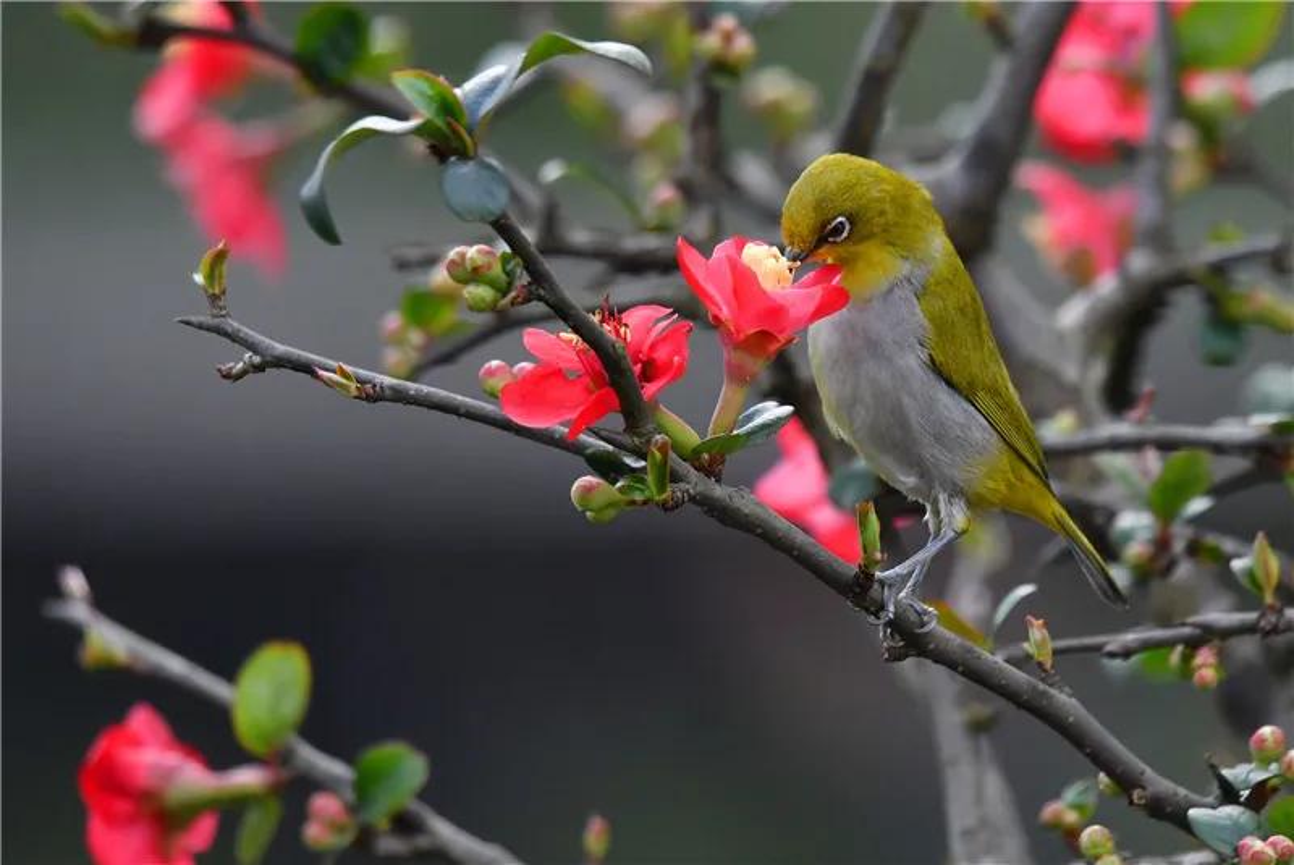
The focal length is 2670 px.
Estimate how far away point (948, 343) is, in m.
0.62
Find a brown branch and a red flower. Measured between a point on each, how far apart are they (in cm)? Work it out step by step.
Brown branch: pixel (796, 548), depth ≈ 43.5 cm
Red flower: pixel (586, 375), depth ≈ 44.2 cm
Offset in the image plane ≈ 4.5 cm
Depth offset = 44.2 - 43.5 = 0.7 cm
Total distance = √(offset in the image plane² + depth offset²) = √(4.5² + 0.7²) = 4.6 cm
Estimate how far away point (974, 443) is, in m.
0.62
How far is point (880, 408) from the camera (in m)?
0.60
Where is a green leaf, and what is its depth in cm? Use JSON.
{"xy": [532, 57], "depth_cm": 44.6}
